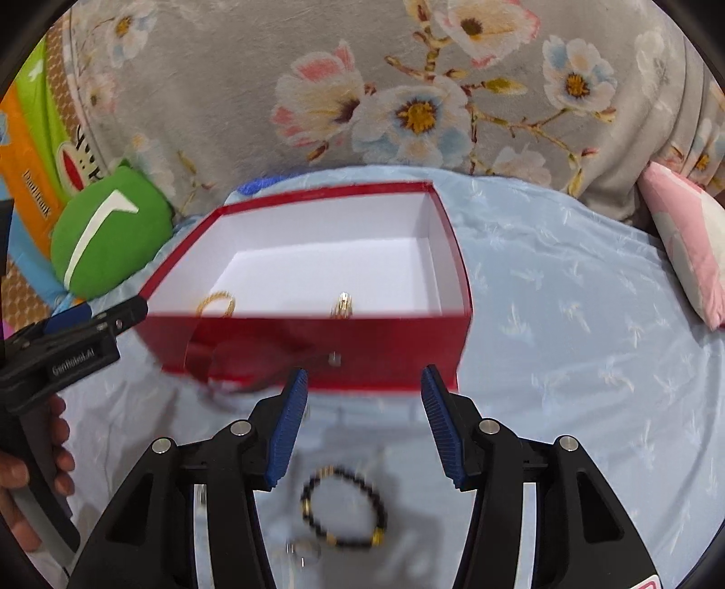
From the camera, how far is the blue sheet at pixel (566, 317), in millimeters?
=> The camera is 264 millimeters from the blue sheet at pixel (566, 317).
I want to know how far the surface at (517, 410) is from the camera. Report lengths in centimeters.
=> Roughly 19.7 centimeters from the viewpoint.
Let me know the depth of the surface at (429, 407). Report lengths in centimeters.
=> Estimated at 10.1 centimeters.
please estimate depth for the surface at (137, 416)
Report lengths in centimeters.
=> About 22.2 centimeters.
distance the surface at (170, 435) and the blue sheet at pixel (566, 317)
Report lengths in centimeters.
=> Estimated: 44.4 centimeters.
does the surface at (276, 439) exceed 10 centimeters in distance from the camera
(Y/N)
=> N
